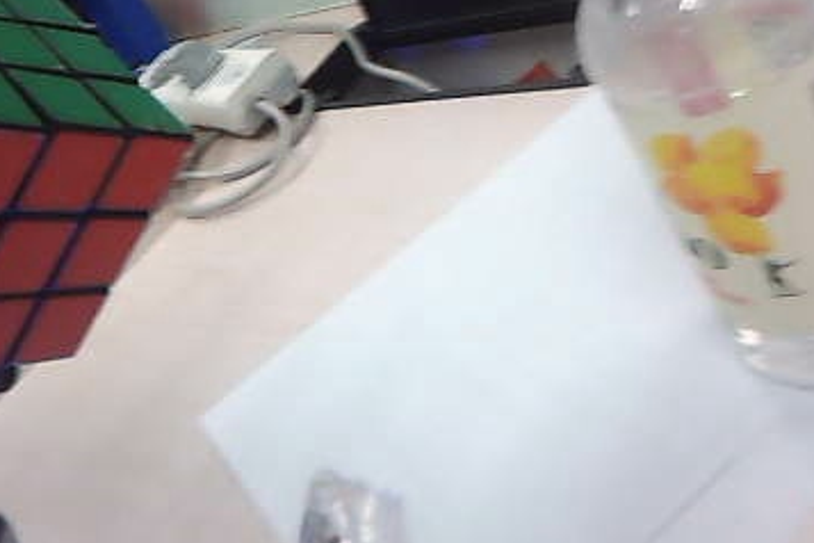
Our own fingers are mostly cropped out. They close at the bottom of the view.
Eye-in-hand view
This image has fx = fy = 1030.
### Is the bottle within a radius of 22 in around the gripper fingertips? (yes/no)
Yes

